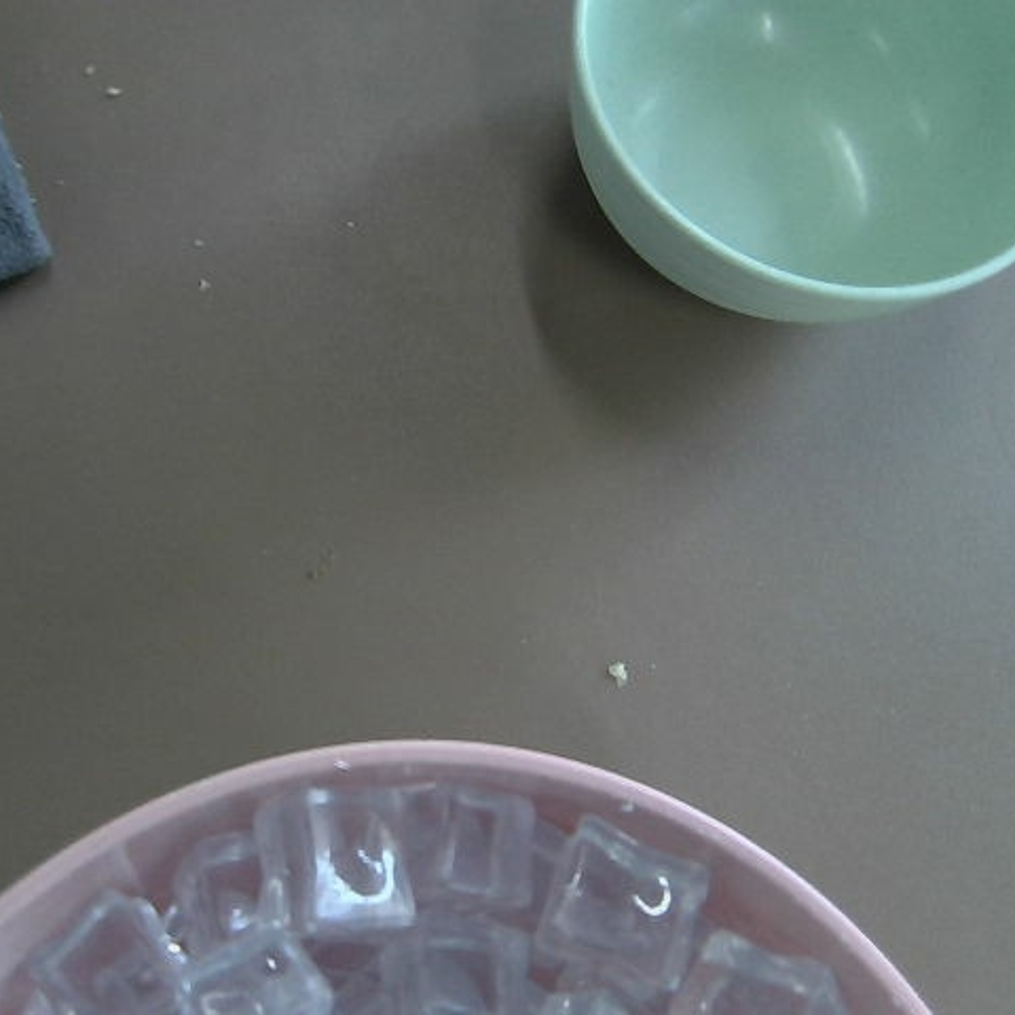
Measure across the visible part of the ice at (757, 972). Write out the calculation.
Actual size ≈ 2.7 cm
Opposite edges: (690, 972), (832, 972)
Apparent size = 832 - 690 = 142 px
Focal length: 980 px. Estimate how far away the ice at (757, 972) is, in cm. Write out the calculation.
Depth = focal length · actual size / apparent size = 980 · 2.7 / 142 = 18.6 cm
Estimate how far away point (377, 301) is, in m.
0.281
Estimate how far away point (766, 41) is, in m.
0.290
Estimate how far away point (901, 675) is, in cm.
26.7
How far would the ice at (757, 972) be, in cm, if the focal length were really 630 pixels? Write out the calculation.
Depth = focal length · actual size / apparent size = 630 · 2.7 / 142 = 12.0 cm
